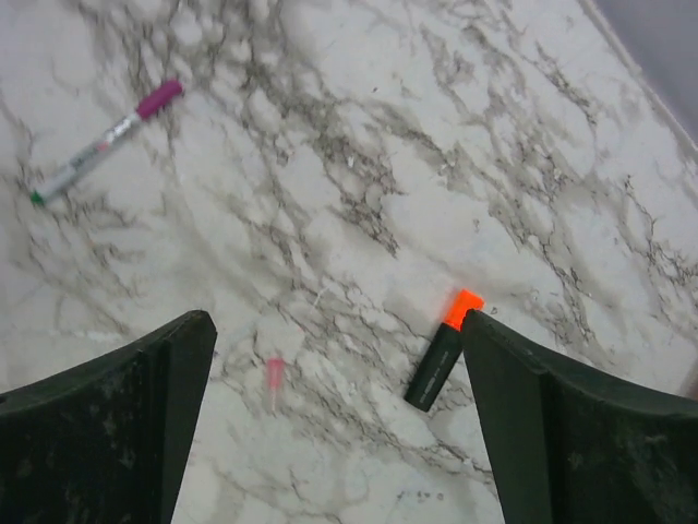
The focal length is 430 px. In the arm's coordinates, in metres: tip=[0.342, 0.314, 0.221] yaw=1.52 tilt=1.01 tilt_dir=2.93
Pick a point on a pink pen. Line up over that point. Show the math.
Pink pen: at (158, 98)
Where the gripper would land: (287, 319)
Gap right in the image: about -0.103 m
Gap up in the image: about 0.175 m
Image right, in the arm's axes = (cos(yaw), sin(yaw)) = (cos(1.52), sin(1.52)) = (0.051, 0.999)
Image up, in the arm's axes = (-sin(yaw), cos(yaw)) = (-0.999, 0.051)
Move = gap right * image right + gap up * image up = -0.103 * (0.051, 0.999) + 0.175 * (-0.999, 0.051) = (-0.180, -0.094) m
Goal = tip + move = (0.342, 0.314) + (-0.180, -0.094) = (0.162, 0.220) m
Distance to move = sqrt((-0.180)^2 + (-0.094)^2) = 0.203 m
Lined up already (within 0.02 m)? 0.203 >= 0.02, so no
